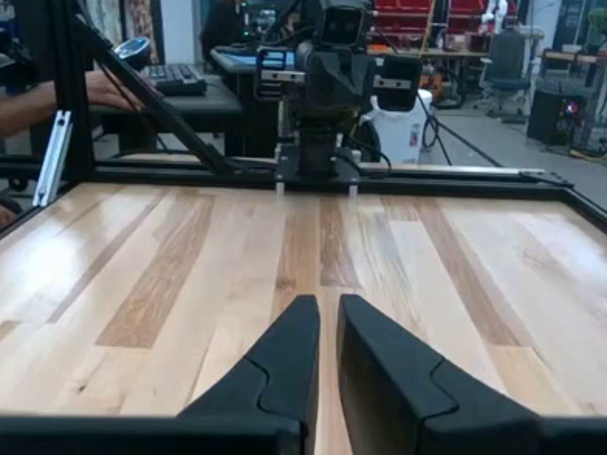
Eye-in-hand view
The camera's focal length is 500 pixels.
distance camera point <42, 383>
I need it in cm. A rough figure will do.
I'd estimate 34 cm.
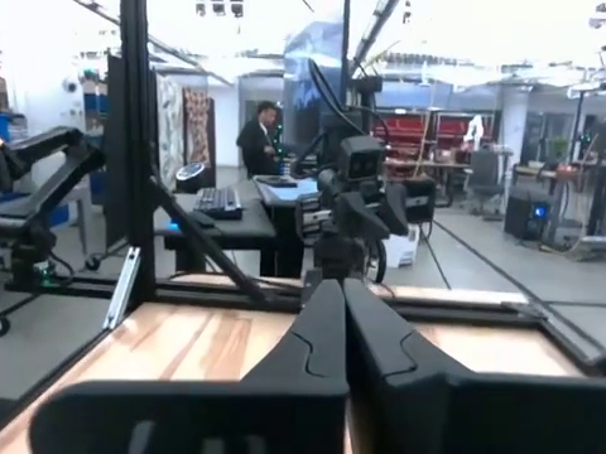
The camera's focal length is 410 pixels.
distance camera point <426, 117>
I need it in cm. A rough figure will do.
I'd estimate 507 cm.
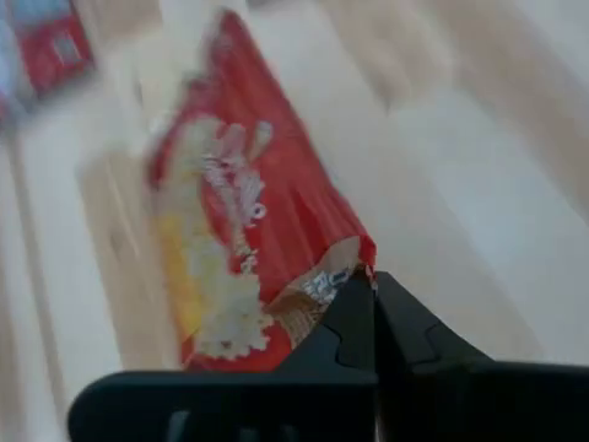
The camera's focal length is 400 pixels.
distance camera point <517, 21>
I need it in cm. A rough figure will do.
I'd estimate 19 cm.
